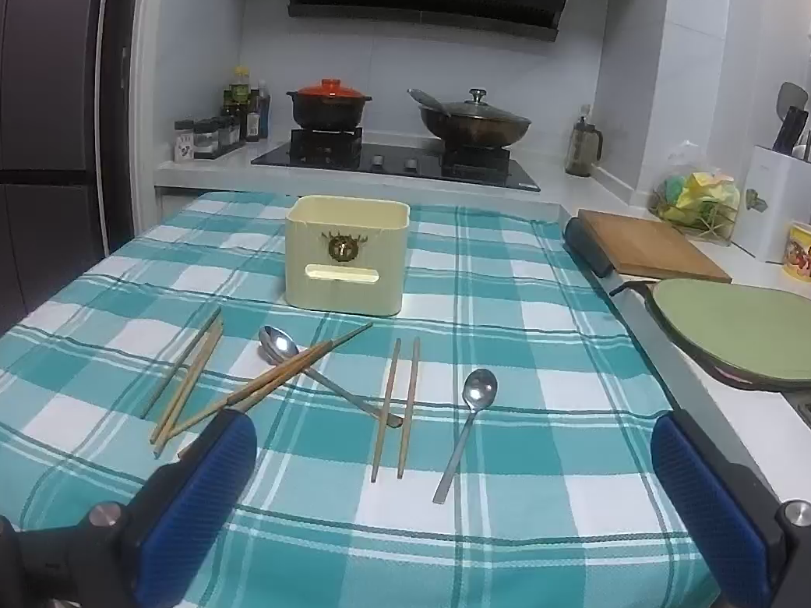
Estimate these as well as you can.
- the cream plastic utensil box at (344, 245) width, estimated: 15.6 centimeters.
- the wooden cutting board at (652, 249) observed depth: 79.1 centimeters.
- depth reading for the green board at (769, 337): 53.0 centimeters.
